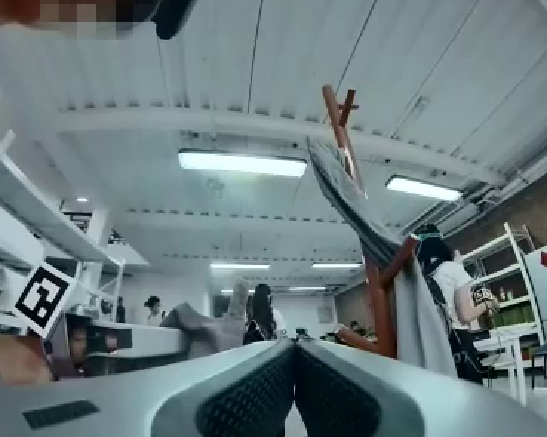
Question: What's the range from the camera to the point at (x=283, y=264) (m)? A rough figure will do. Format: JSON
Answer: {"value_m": 4.8}

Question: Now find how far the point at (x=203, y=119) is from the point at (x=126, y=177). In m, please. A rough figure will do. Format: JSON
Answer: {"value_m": 1.6}

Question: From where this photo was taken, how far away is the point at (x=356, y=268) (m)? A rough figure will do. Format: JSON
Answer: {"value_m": 5.1}

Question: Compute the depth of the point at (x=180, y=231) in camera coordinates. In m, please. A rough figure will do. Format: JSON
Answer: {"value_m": 3.9}

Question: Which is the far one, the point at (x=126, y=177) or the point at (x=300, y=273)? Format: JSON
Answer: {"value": "point at (x=300, y=273)"}

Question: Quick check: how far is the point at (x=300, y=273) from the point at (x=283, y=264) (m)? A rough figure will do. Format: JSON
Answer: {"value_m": 0.6}

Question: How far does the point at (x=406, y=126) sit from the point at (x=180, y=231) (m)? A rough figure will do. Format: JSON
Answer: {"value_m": 3.8}

